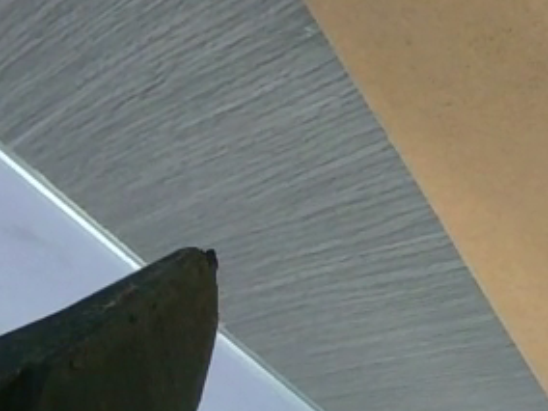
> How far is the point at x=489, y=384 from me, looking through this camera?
11.8in
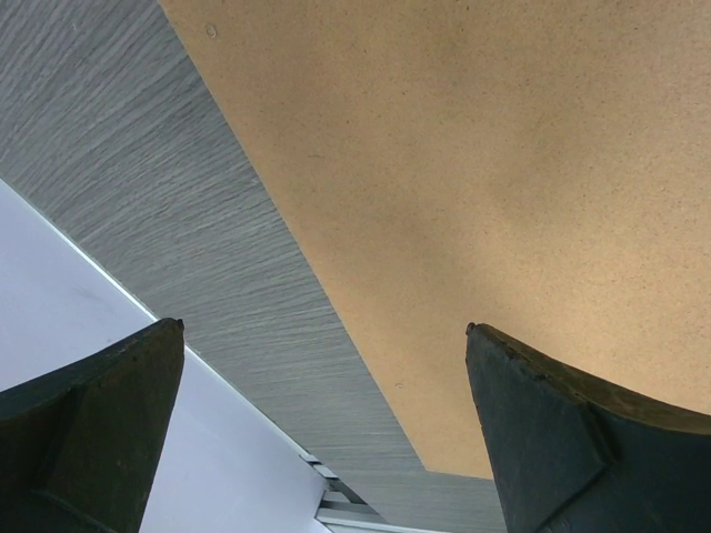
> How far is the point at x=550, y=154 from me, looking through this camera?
6.0in
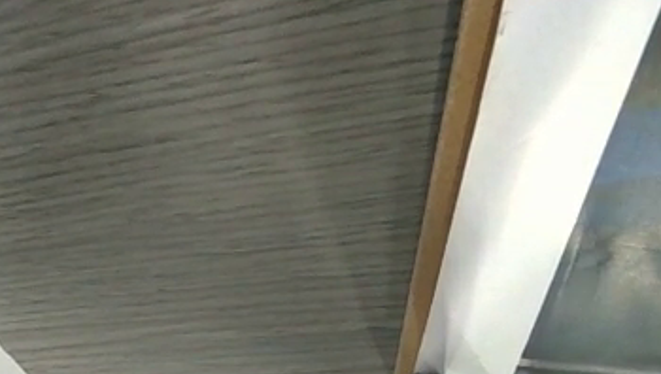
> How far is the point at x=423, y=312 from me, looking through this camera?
5.3in
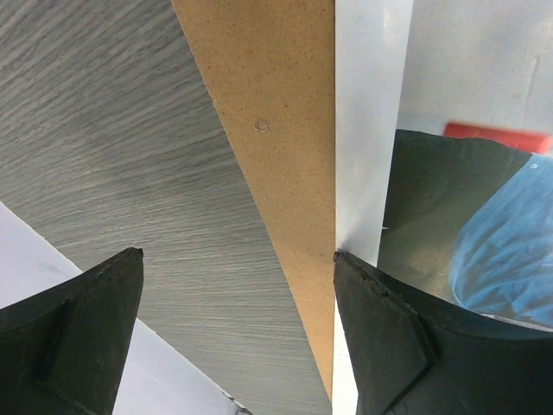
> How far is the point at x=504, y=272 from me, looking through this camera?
5.3in
